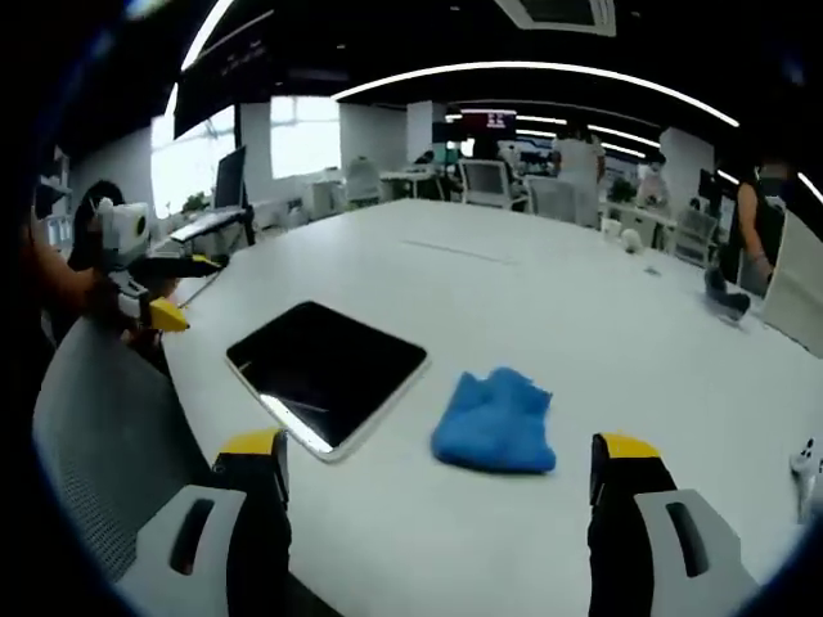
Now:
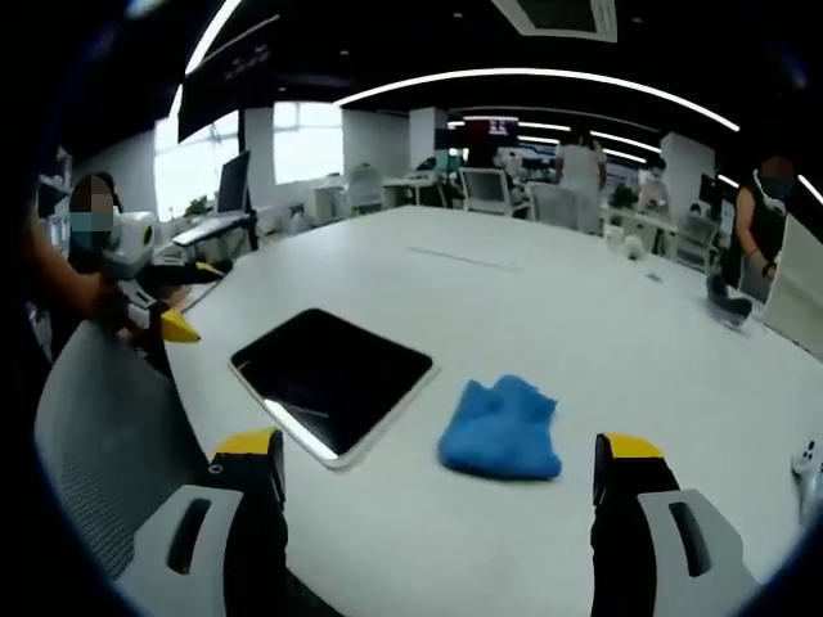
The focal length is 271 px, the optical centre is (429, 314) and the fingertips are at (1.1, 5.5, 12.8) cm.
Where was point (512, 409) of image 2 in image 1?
[506, 401]
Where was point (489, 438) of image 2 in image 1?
[482, 431]
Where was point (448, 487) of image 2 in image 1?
[441, 481]
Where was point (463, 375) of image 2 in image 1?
[457, 368]
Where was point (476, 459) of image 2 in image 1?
[469, 452]
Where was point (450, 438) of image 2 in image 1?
[444, 431]
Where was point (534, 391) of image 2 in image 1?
[528, 383]
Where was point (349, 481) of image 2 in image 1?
[343, 474]
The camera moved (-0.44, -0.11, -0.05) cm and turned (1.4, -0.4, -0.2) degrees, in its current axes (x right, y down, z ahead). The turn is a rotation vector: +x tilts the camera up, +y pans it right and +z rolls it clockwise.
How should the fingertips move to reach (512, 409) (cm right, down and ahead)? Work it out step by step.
Same point in image 1: (506, 401)
Lens distortion: small
With the camera's turn undone = (506, 401) rotated by (-1.4, 0.4, 0.2) degrees = (508, 409)
Shift in x = 508 − 512 = -4 px, too small to triangulate
Estimated depth ≈ 21.3 cm
Right of the camera ≈ 7.1 cm
Down from the camera ≈ 8.1 cm
Offset = (right, down, depth) − fingertips = (7.1, 8.1, 21.3) − (1.1, 5.5, 12.8) = (6.0, 2.6, 8.5) cm
If I closed now, would that point be between the fingertips? no
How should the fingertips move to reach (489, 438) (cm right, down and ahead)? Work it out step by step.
Same point in image 1: (482, 431)
Lens distortion: small
With the camera's turn undone = (482, 431) rotated by (-1.4, 0.4, 0.2) degrees = (484, 439)
Shift in x = 484 − 489 = -5 px, too small to triangulate
Estimated depth ≈ 18.9 cm
Right of the camera ≈ 4.6 cm
Down from the camera ≈ 9.5 cm
Offset = (right, down, depth) − fingertips = (4.6, 9.5, 18.9) − (1.1, 5.5, 12.8) = (3.5, 4.0, 6.1) cm
If I closed now, would that point be between the fingertips? no
